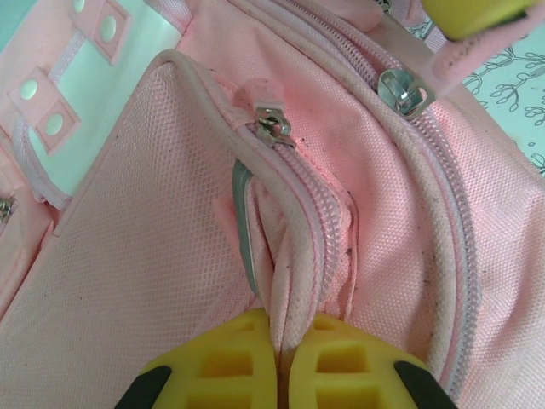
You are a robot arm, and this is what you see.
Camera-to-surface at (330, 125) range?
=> 11 cm
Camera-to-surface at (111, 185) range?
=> 13 cm
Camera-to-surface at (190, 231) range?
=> 11 cm
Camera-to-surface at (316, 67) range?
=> 11 cm
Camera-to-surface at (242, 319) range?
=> 8 cm
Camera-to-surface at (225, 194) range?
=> 10 cm
